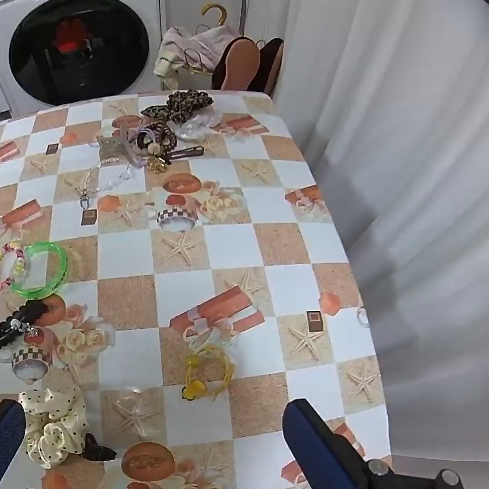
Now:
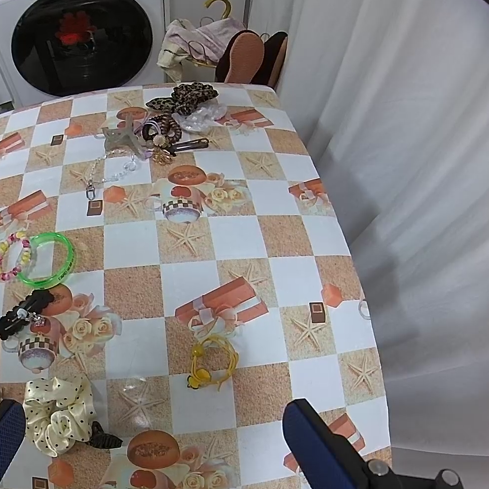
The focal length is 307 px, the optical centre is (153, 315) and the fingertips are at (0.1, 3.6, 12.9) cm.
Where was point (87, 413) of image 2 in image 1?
[79, 425]
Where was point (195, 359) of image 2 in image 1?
[190, 370]
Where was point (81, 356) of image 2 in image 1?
[75, 367]
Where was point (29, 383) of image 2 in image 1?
[21, 394]
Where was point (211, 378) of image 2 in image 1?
[206, 389]
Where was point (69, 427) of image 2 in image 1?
[62, 439]
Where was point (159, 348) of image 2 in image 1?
[153, 359]
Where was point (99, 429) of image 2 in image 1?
[92, 441]
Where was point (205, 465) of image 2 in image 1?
[201, 477]
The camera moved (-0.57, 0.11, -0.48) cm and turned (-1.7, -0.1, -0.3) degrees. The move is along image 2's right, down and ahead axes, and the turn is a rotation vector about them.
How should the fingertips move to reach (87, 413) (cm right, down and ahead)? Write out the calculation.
Same point in image 1: (79, 425)
Lens distortion: small
With the camera's turn undone = (79, 425) rotated by (1.7, 0.1, 0.3) degrees = (80, 414)
Parallax in x = 80 - 87 = -7 px, too small to triangulate
Depth ≈ 27.0 cm
Right of the camera ≈ -6.1 cm
Down from the camera ≈ 9.1 cm
Offset = (right, down, depth) - fingertips = (-6.1, 9.1, 27.0) - (0.1, 3.6, 12.9) = (-6.2, 5.5, 14.1) cm
Is that point where the fingertips would close? no
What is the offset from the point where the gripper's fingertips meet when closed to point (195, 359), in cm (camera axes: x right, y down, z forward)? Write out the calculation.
Same point in image 1: (190, 370)
Lens distortion: small
With the camera's turn undone = (190, 370) rotated by (1.7, 0.1, 0.3) degrees = (190, 361)
Parallax in x = 190 - 195 = -5 px, too small to triangulate
Depth ≈ 31.3 cm
Right of the camera = (x - centre x) × depth / focal length = (195 - 153) × 31.3 / 307 = 4.3 cm
Down from the camera = (y - centre y) × depth / focal length = (359 - 315) × 31.3 / 307 = 4.5 cm
Offset = (right, down, depth) - fingertips = (4.3, 4.5, 31.3) - (0.1, 3.6, 12.9) = (4.2, 0.9, 18.4) cm
Is that point where the fingertips would close? no
